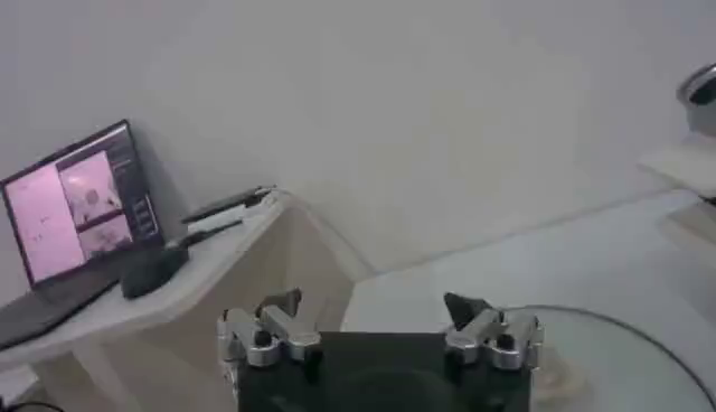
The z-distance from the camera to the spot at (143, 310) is 393 millimeters.
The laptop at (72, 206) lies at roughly 761 millimeters from the camera.
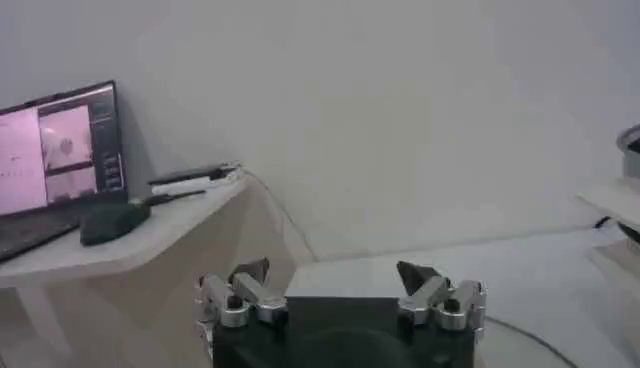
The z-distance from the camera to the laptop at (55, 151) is 715 millimeters.
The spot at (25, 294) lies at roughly 929 millimeters from the camera.
